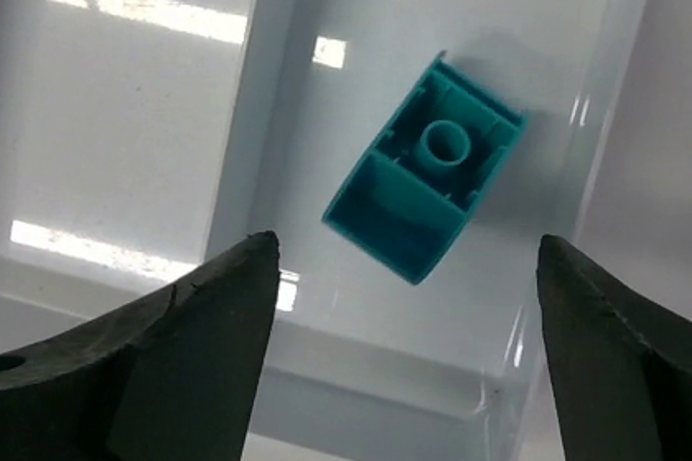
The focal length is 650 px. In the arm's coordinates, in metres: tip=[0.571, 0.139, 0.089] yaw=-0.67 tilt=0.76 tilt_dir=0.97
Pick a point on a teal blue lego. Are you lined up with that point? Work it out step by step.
Teal blue lego: at (417, 185)
Spot straight below the gripper: (415, 227)
Error right in the picture ≈ 0.001 m
Error up in the picture ≈ 0.012 m
Picture right, in the arm's axes = (cos(yaw), sin(yaw)) = (cos(-0.67), sin(-0.67)) = (0.784, -0.621)
Picture up, in the arm's axes = (-sin(yaw), cos(yaw)) = (0.621, 0.784)
Move = error right · picture right + error up · picture up = 0.001 · (0.784, -0.621) + 0.012 · (0.621, 0.784) = (0.008, 0.009) m
New position = tip + move = (0.571, 0.139) + (0.008, 0.009) = (0.579, 0.148) m
Distance to move = √(0.008² + 0.009²) = 0.012 m
Lined up (within 0.02 m)? 0.012 < 0.02, so yes
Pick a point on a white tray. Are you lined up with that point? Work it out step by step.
White tray: at (175, 73)
Spot straight below the gripper: (415, 227)
Error right in the picture ≈ -0.083 m
Error up in the picture ≈ 0.042 m
Picture right, in the arm's axes = (cos(yaw), sin(yaw)) = (cos(-0.67), sin(-0.67)) = (0.784, -0.621)
Picture up, in the arm's axes = (-sin(yaw), cos(yaw)) = (0.621, 0.784)
Move = error right · picture right + error up · picture up = -0.083 · (0.784, -0.621) + 0.042 · (0.621, 0.784) = (-0.039, 0.084) m
New position = tip + move = (0.571, 0.139) + (-0.039, 0.084) = (0.532, 0.223) m
Distance to move = √((-0.039)² + 0.084²) = 0.093 m
Lined up (within 0.02 m)? 0.093 ≥ 0.02, so no
